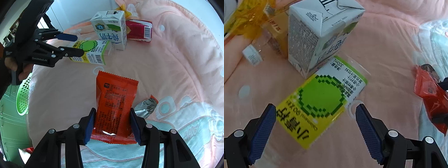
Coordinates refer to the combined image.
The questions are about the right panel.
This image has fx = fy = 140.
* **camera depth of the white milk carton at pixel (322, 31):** 0.10 metres
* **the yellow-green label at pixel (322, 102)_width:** 0.05 metres
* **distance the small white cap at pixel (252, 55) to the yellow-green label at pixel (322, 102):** 0.11 metres
